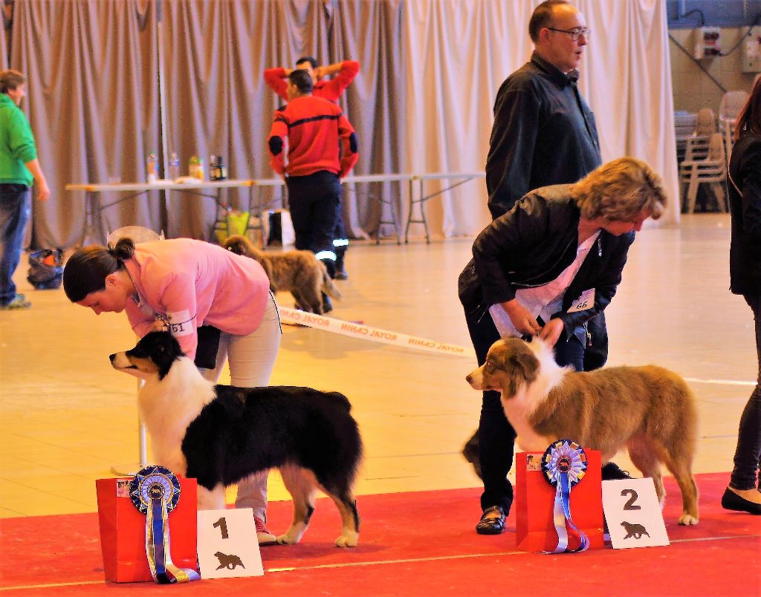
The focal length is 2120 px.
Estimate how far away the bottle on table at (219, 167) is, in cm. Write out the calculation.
Edges: (217, 154), (217, 180)
Real size ≈ 34.0 cm
Size in the image = 180 - 154 = 26 px
Depth = focal length × real size / size in the image = 2120 × 34.0 / 26 = 2772.3 cm
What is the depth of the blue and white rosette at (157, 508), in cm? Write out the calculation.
Edges: (150, 465), (174, 583)
Real size ≈ 34.1 cm
Size in the image = √((174 - 150)² + (583 - 465)²) = 120 px
Depth = focal length × real size / size in the image = 2120 × 34.1 / 120 = 602.4 cm
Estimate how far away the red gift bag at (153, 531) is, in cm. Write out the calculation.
Edges: (149, 466), (148, 582)
Real size ≈ 32.9 cm
Size in the image = √((149 - 148)² + (582 - 466)²) = 116 px
Depth = focal length × real size / size in the image = 2120 × 32.9 / 116 = 601.3 cm
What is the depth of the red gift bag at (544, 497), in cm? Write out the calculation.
Edges: (558, 442), (558, 553)
Real size ≈ 34.3 cm
Size in the image = 553 - 442 = 111 px
Depth = focal length × real size / size in the image = 2120 × 34.3 / 111 = 655.1 cm
